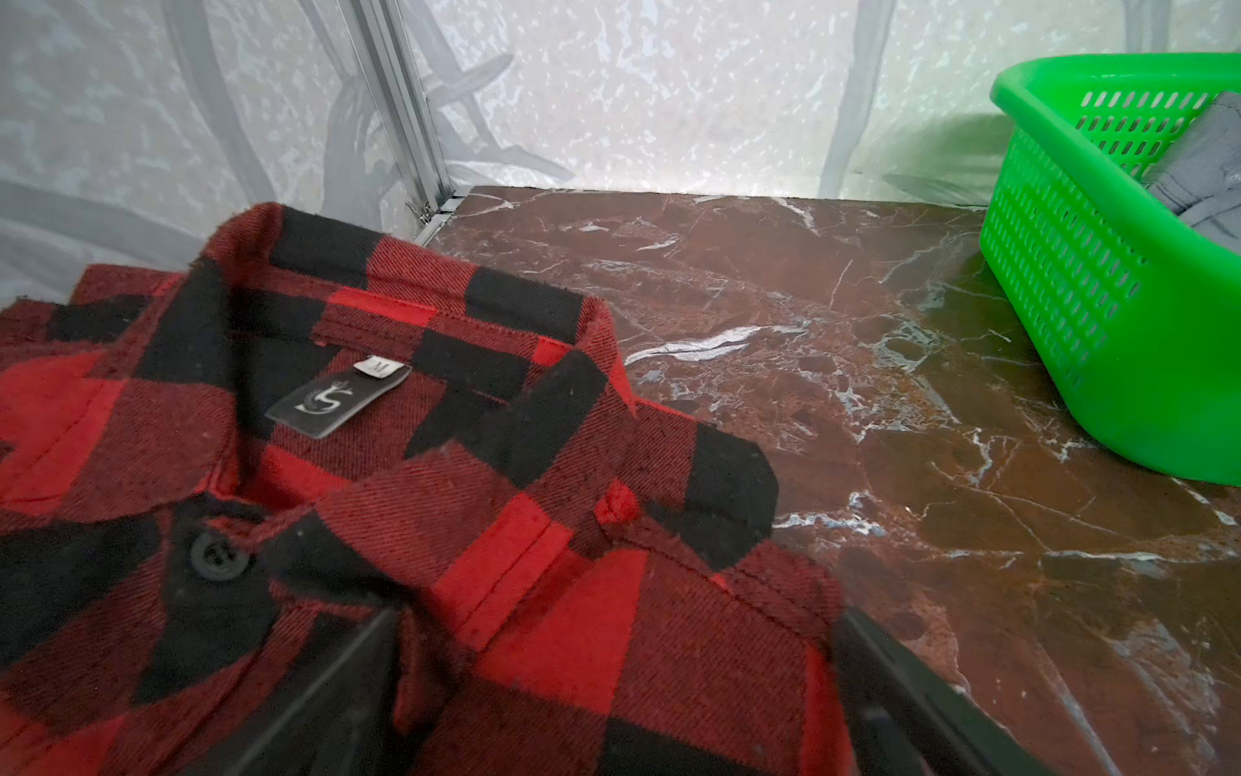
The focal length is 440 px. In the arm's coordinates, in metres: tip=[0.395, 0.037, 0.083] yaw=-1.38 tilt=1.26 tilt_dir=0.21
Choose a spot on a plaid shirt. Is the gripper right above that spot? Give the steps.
Plaid shirt: pixel (519, 502)
Where the gripper would land: (616, 649)
Offset right in the image ≈ -0.024 m
Offset up in the image ≈ 0.029 m
Image right, in the arm's axes = (cos(yaw), sin(yaw)) = (cos(-1.38), sin(-1.38)) = (0.190, -0.982)
Image up, in the arm's axes = (-sin(yaw), cos(yaw)) = (0.982, 0.190)
Move = offset right × image right + offset up × image up = -0.024 × (0.190, -0.982) + 0.029 × (0.982, 0.190) = (0.024, 0.029) m
Target = tip + move = (0.395, 0.037) + (0.024, 0.029) = (0.419, 0.066) m
Length of the move = √(0.024² + 0.029²) = 0.038 m
Lined up (within 0.02 m)? 0.038 ≥ 0.02, so no
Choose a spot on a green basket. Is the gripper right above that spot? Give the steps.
Green basket: pixel (1122, 289)
Where the gripper would land: (616, 649)
Offset right in the image ≈ 0.213 m
Offset up in the image ≈ 0.122 m
Image right, in the arm's axes = (cos(yaw), sin(yaw)) = (cos(-1.38), sin(-1.38)) = (0.190, -0.982)
Image up, in the arm's axes = (-sin(yaw), cos(yaw)) = (0.982, 0.190)
Move = offset right × image right + offset up × image up = 0.213 × (0.190, -0.982) + 0.122 × (0.982, 0.190) = (0.160, -0.186) m
Target = tip + move = (0.395, 0.037) + (0.160, -0.186) = (0.555, -0.149) m
Length of the move = √(0.160² + (-0.186)²) = 0.245 m
Lined up (within 0.02 m)? 0.245 ≥ 0.02, so no
